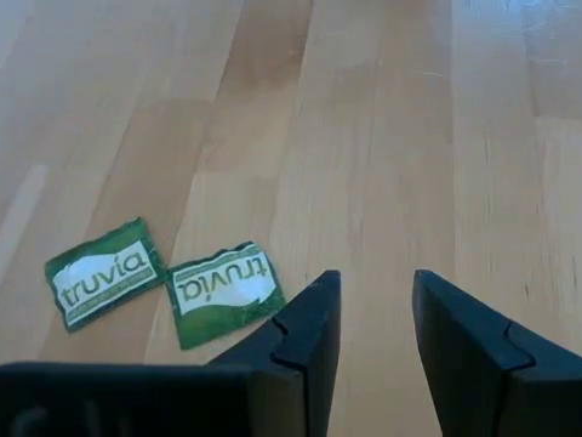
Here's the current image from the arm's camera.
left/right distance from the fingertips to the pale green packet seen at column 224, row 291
Best guess: 5.9 centimeters to the left.

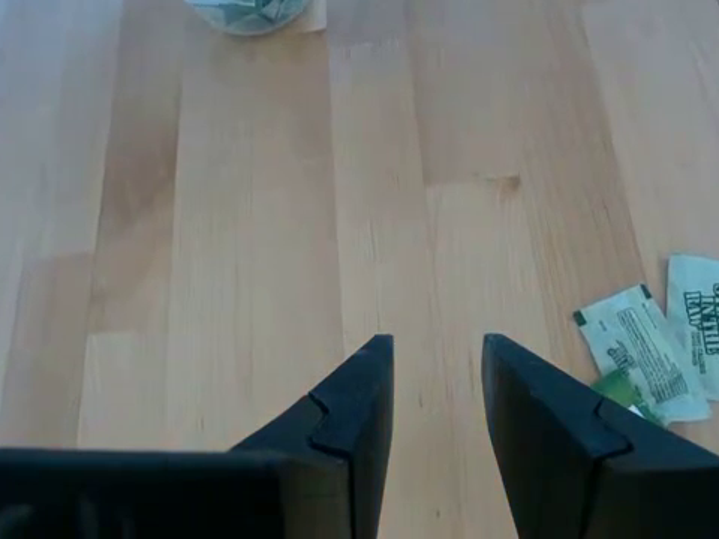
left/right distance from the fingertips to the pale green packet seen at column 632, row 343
Best guess: 9.8 centimeters to the right.

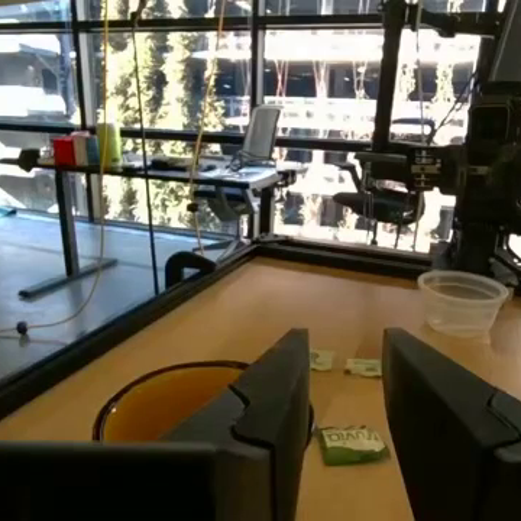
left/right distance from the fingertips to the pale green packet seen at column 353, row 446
Best guess: 3.9 centimeters to the right.

